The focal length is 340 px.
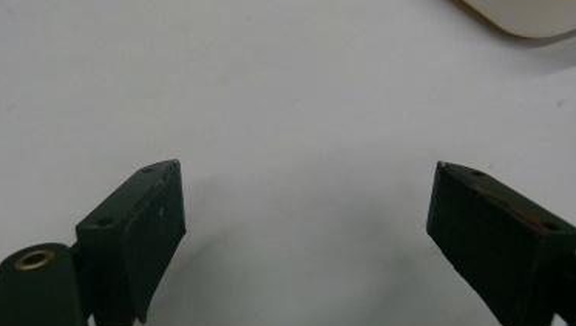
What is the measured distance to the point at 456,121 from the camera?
0.182m

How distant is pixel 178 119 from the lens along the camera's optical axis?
16.8cm

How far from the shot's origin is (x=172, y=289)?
0.401 feet

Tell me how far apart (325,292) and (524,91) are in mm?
164

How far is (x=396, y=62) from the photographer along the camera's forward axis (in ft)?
0.656

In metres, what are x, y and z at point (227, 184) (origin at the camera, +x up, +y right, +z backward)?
(-0.010, -0.028, -0.154)

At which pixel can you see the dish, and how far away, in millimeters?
(522, 5), 195 millimeters

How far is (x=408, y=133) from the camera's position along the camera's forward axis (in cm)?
17.6

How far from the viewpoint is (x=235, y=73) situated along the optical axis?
186 millimetres

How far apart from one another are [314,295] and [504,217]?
8.1cm

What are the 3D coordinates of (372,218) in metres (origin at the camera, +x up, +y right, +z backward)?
(-0.025, 0.038, -0.152)

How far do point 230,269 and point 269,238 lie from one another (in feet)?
0.067

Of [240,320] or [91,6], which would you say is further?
[91,6]

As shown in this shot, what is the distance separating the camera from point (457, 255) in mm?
91

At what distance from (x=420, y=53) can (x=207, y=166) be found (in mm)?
145

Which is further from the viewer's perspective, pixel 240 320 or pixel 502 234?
pixel 240 320

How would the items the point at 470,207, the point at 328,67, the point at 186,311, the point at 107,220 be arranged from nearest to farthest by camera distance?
the point at 107,220 < the point at 470,207 < the point at 186,311 < the point at 328,67

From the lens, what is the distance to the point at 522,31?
8.17 inches
